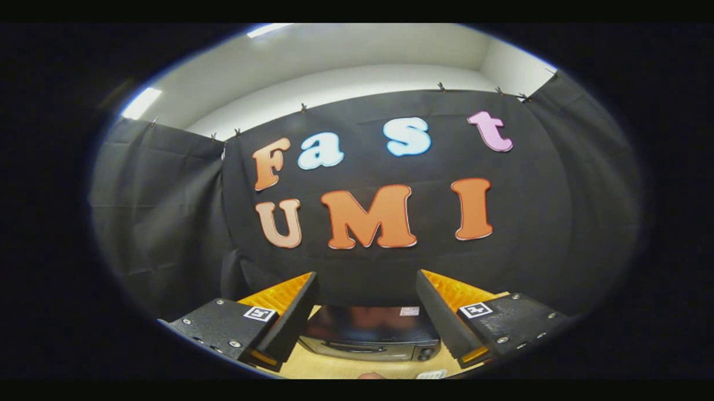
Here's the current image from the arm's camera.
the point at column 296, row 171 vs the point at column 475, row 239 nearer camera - the point at column 475, row 239
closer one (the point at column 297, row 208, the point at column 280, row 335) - the point at column 280, row 335
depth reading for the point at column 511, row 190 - 617 mm
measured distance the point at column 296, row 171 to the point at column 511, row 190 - 974 mm
